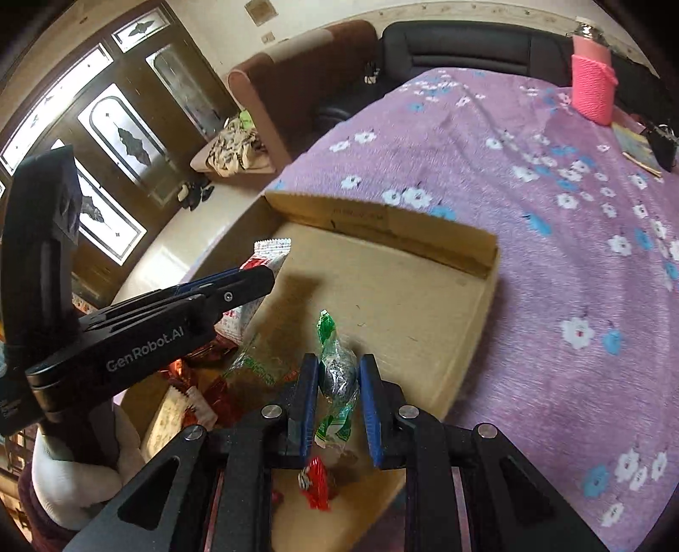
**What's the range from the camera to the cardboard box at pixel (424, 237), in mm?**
That's 157 millimetres.

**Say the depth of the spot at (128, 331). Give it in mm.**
Estimated at 62 millimetres.

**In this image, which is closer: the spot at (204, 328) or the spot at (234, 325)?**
Looks like the spot at (204, 328).

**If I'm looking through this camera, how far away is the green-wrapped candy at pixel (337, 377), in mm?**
About 111 millimetres.

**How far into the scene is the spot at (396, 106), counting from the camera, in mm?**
306 millimetres.

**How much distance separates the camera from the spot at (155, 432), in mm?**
164 millimetres or so.

